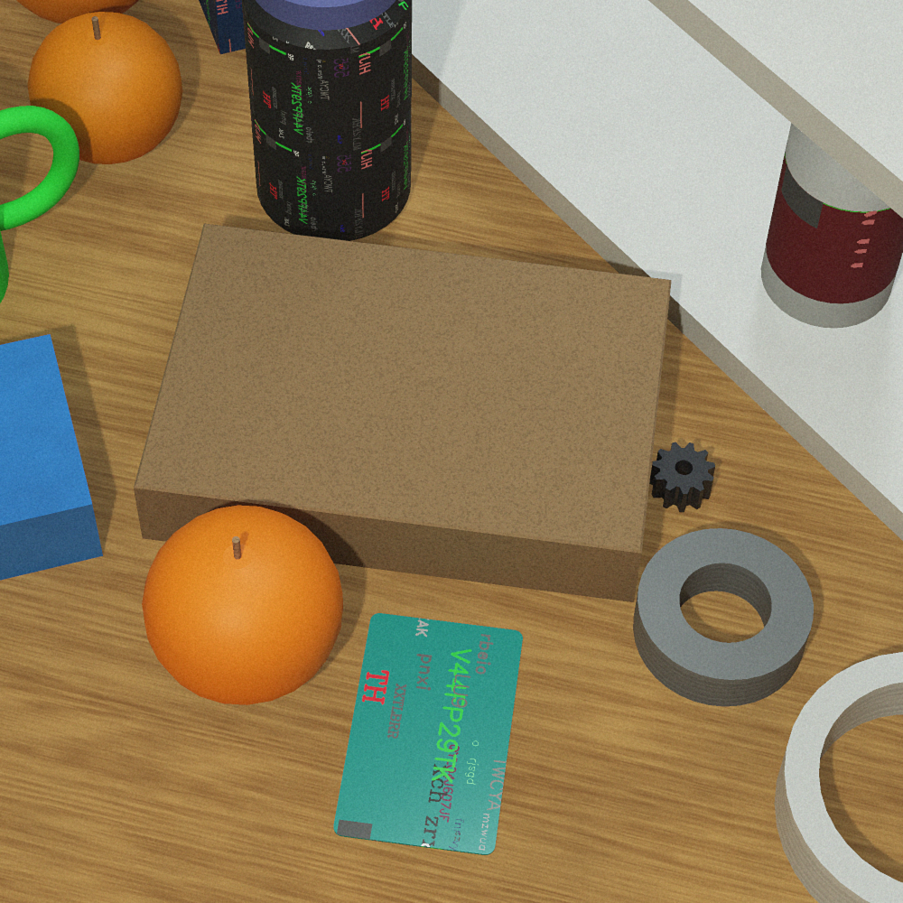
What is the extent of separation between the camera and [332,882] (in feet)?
2.416

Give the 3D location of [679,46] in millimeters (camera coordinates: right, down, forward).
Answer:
(95, -168, 935)

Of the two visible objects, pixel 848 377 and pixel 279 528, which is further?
pixel 848 377

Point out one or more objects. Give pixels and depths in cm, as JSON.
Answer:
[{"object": "box", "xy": [414, 408], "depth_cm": 80.3}]

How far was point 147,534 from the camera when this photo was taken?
806mm

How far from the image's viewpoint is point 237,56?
947 millimetres

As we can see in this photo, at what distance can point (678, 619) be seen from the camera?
0.773m

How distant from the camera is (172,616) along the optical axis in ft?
2.406

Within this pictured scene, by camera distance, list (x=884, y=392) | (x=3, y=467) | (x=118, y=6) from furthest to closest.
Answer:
(x=118, y=6)
(x=884, y=392)
(x=3, y=467)

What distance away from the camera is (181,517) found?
79.4cm

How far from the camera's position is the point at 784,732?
77.1 cm

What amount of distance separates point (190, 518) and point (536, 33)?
0.905ft

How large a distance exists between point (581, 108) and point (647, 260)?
8.2 centimetres

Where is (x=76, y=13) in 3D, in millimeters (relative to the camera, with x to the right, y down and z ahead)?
(-154, -180, 927)

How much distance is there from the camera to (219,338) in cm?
81.9

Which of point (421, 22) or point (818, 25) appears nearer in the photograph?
point (818, 25)

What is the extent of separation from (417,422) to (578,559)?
0.076 m

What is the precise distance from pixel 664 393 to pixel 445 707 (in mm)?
158
